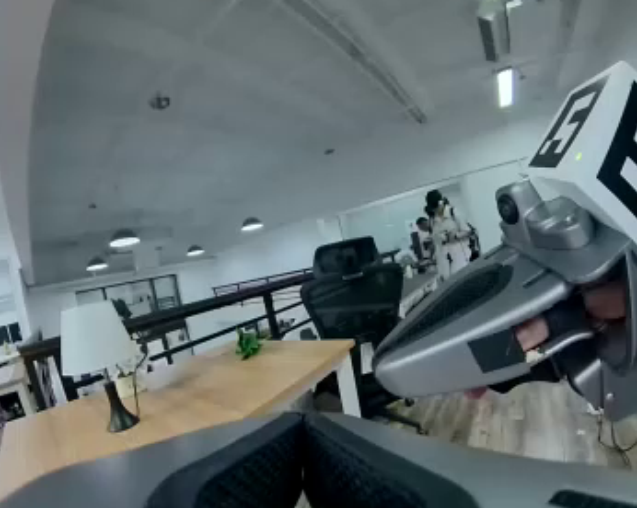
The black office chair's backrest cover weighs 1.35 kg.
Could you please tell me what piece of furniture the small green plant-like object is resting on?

The wooden table

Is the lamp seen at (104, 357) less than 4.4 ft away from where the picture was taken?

Yes

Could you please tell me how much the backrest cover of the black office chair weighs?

1.35 kg

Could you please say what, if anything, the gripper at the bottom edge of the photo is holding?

The gripper at the bottom edge does not appear to be holding anything.

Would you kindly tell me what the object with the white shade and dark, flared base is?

It is a table lamp.

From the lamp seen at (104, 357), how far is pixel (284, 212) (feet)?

20.5

